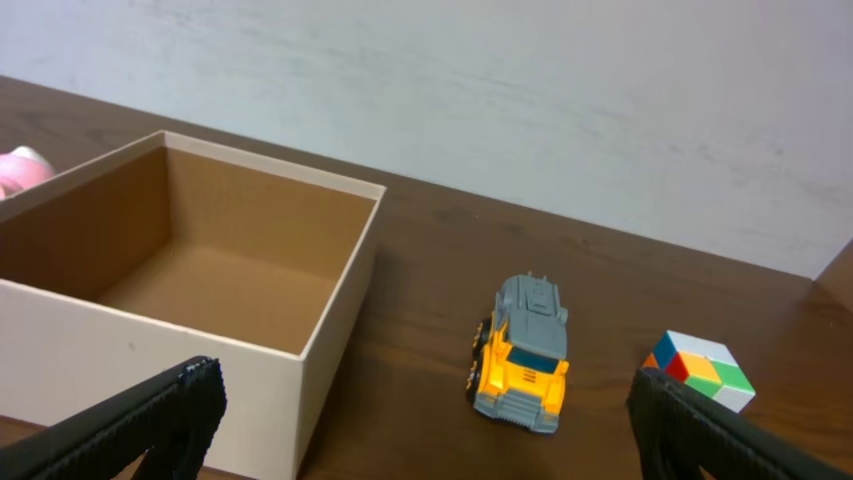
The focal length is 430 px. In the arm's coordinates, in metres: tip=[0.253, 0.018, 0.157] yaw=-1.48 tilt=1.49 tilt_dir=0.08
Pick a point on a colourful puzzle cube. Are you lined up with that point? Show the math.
Colourful puzzle cube: at (695, 359)
Where the gripper would land if it went straight down: below the picture
Gap right in the picture: about 0.225 m
Gap up in the picture: about 0.171 m
Picture right, in the arm's axes = (cos(yaw), sin(yaw)) = (cos(-1.48), sin(-1.48)) = (0.091, -0.996)
Picture up, in the arm's axes = (-sin(yaw), cos(yaw)) = (0.996, 0.091)
Move = gap right * picture right + gap up * picture up = 0.225 * (0.091, -0.996) + 0.171 * (0.996, 0.091) = (0.191, -0.209) m
New position = tip + move = (0.253, 0.018) + (0.191, -0.209) = (0.444, -0.191) m
Length of the move = sqrt(0.191^2 + (-0.209)^2) = 0.283 m
Lined up (within 0.02 m)? 0.283 >= 0.02, so no
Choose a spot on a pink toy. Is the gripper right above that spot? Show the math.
Pink toy: at (24, 167)
Where the gripper would land if it went straight down: below the picture
Gap right in the picture: about -0.312 m
Gap up in the picture: about 0.263 m
Picture right, in the arm's axes = (cos(yaw), sin(yaw)) = (cos(-1.48), sin(-1.48)) = (0.091, -0.996)
Picture up, in the arm's axes = (-sin(yaw), cos(yaw)) = (0.996, 0.091)
Move = gap right * picture right + gap up * picture up = -0.312 * (0.091, -0.996) + 0.263 * (0.996, 0.091) = (0.234, 0.335) m
New position = tip + move = (0.253, 0.018) + (0.234, 0.335) = (0.487, 0.353) m
Length of the move = sqrt(0.234^2 + 0.335^2) = 0.409 m
Lined up (within 0.02 m)? 0.409 >= 0.02, so no
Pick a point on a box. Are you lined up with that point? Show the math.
Box: at (188, 248)
Where the gripper would land if it went straight down: below the picture
Gap right in the picture: about -0.187 m
Gap up in the picture: about 0.261 m
Picture right, in the arm's axes = (cos(yaw), sin(yaw)) = (cos(-1.48), sin(-1.48)) = (0.091, -0.996)
Picture up, in the arm's axes = (-sin(yaw), cos(yaw)) = (0.996, 0.091)
Move = gap right * picture right + gap up * picture up = -0.187 * (0.091, -0.996) + 0.261 * (0.996, 0.091) = (0.243, 0.210) m
New position = tip + move = (0.253, 0.018) + (0.243, 0.210) = (0.496, 0.228) m
Length of the move = sqrt(0.243^2 + 0.210^2) = 0.321 m
Lined up (within 0.02 m)? 0.321 >= 0.02, so no
